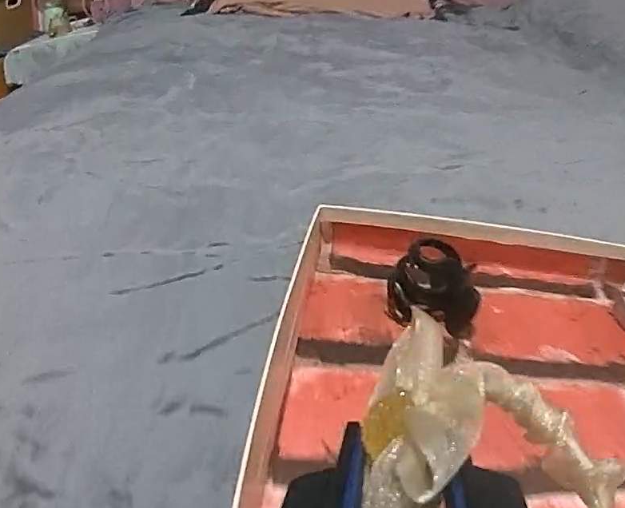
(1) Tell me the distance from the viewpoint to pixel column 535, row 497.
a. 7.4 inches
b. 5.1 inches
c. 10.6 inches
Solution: a
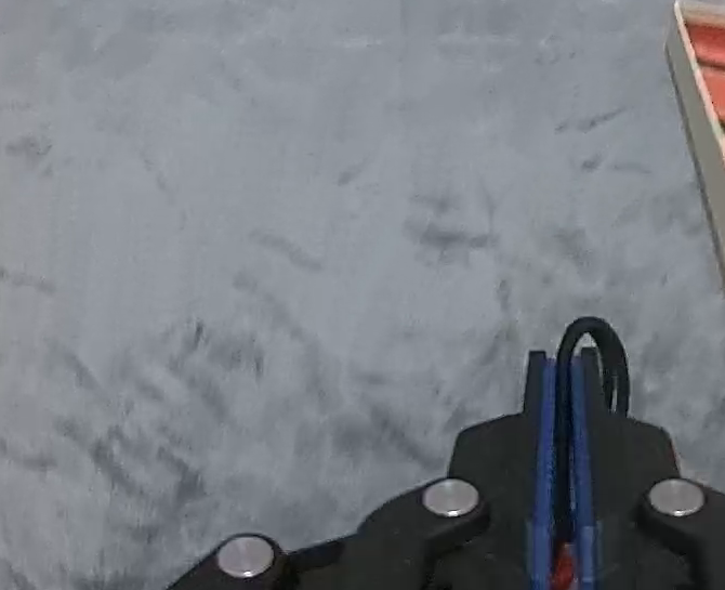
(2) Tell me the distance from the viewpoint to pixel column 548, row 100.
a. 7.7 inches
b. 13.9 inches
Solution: b
